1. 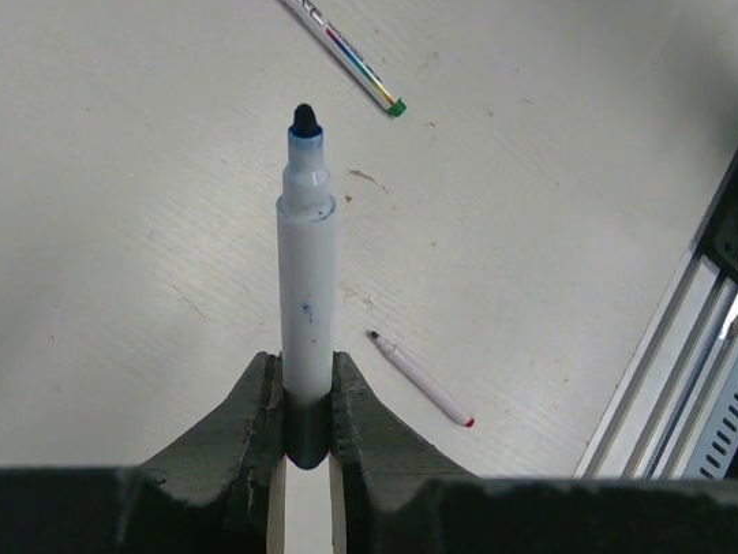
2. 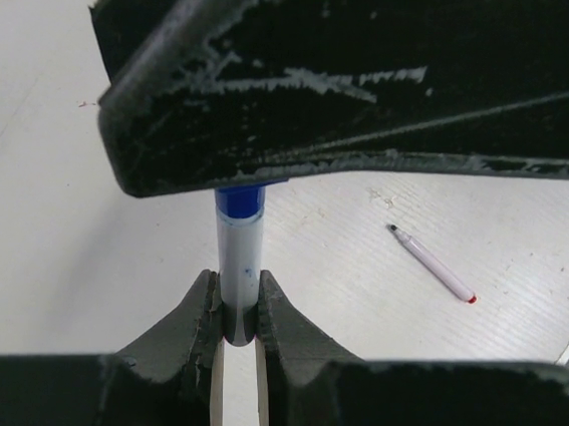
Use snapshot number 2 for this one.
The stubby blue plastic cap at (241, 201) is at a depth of 0.078 metres.
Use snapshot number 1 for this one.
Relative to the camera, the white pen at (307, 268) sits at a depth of 0.098 metres.
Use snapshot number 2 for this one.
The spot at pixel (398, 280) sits 0.335 metres from the camera.
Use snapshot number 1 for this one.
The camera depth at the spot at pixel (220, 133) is 0.310 metres.
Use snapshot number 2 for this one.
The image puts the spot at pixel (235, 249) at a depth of 0.091 metres.
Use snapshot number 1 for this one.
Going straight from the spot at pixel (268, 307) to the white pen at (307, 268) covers 0.226 metres.
